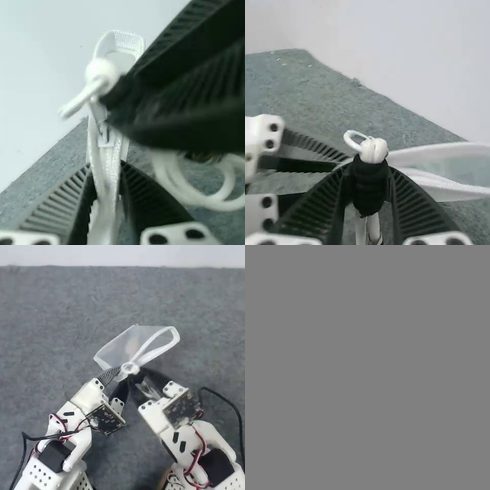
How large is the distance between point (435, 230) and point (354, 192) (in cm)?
5.2

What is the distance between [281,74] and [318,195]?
1.796 feet

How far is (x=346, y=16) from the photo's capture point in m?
0.568

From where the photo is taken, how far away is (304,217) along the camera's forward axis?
8.7cm

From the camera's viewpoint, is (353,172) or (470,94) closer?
(353,172)

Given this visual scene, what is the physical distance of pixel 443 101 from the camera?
18.90 inches

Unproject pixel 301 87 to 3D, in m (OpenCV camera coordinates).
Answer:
(-0.154, -0.083, 0.553)

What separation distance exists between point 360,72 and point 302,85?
0.148 metres

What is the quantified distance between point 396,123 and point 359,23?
259mm

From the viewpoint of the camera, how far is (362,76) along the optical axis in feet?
1.970

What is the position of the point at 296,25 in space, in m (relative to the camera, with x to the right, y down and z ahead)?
(-0.207, -0.283, 0.694)

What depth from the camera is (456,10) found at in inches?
16.14

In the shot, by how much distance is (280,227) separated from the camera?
78mm

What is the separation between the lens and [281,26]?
737 millimetres

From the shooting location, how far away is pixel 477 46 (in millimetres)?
405

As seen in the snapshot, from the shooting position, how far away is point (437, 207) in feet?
0.295

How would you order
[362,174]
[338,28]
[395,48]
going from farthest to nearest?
[338,28]
[395,48]
[362,174]

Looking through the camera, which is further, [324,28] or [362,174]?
[324,28]

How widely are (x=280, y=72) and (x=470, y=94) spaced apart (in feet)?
1.476

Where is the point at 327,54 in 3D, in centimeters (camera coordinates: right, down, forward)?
(-11.2, -18.9, 65.6)

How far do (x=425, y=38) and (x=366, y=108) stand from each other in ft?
0.629

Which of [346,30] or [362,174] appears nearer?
[362,174]

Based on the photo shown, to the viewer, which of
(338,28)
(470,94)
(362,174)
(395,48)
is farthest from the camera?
(338,28)
